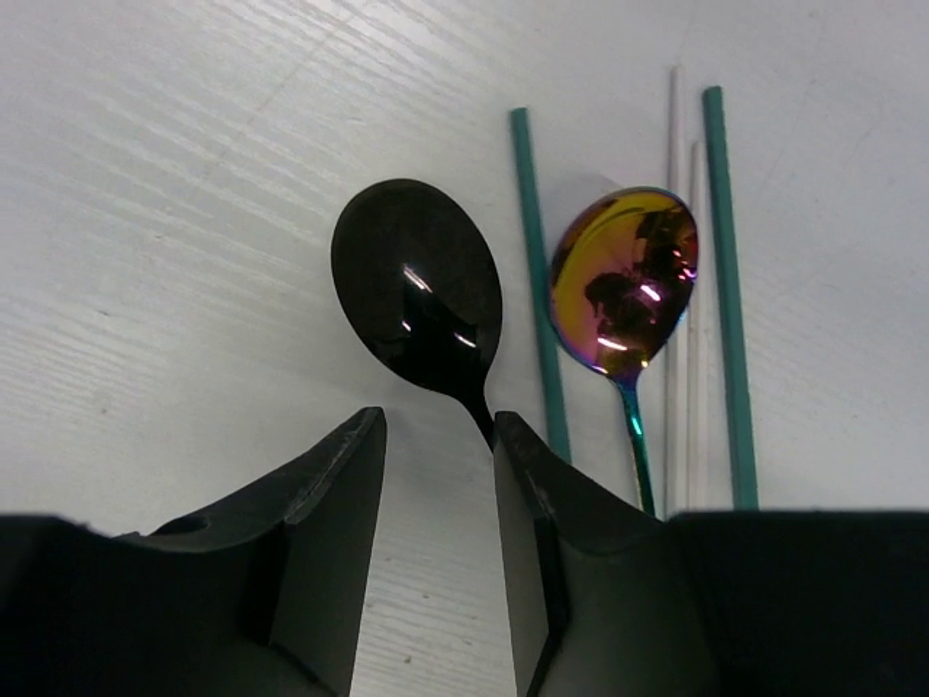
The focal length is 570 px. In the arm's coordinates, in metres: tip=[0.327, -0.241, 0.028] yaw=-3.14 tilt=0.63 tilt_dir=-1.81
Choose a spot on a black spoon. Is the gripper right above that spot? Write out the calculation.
Black spoon: pixel (418, 296)
Spot straight below the gripper: (433, 409)
Error right in the picture ≈ -0.005 m
Error up in the picture ≈ 0.033 m
Picture right, in the arm's axes = (cos(yaw), sin(yaw)) = (cos(-3.14), sin(-3.14)) = (-1.000, -0.002)
Picture up, in the arm's axes = (-sin(yaw), cos(yaw)) = (0.002, -1.000)
Move = error right * picture right + error up * picture up = -0.005 * (-1.000, -0.002) + 0.033 * (0.002, -1.000) = (0.005, -0.033) m
Goal = tip + move = (0.327, -0.241) + (0.005, -0.033) = (0.332, -0.274) m
Length of the move = sqrt(0.005^2 + (-0.033)^2) = 0.033 m
Lined up (within 0.02 m)? 0.033 >= 0.02, so no
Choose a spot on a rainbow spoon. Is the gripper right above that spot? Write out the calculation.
Rainbow spoon: pixel (624, 283)
Spot straight below the gripper: (433, 409)
Error right in the picture ≈ 0.042 m
Error up in the picture ≈ 0.037 m
Picture right, in the arm's axes = (cos(yaw), sin(yaw)) = (cos(-3.14), sin(-3.14)) = (-1.000, -0.002)
Picture up, in the arm's axes = (-sin(yaw), cos(yaw)) = (0.002, -1.000)
Move = error right * picture right + error up * picture up = 0.042 * (-1.000, -0.002) + 0.037 * (0.002, -1.000) = (-0.042, -0.037) m
Goal = tip + move = (0.327, -0.241) + (-0.042, -0.037) = (0.285, -0.278) m
Length of the move = sqrt((-0.042)^2 + (-0.037)^2) = 0.056 m
Lined up (within 0.02 m)? 0.056 >= 0.02, so no
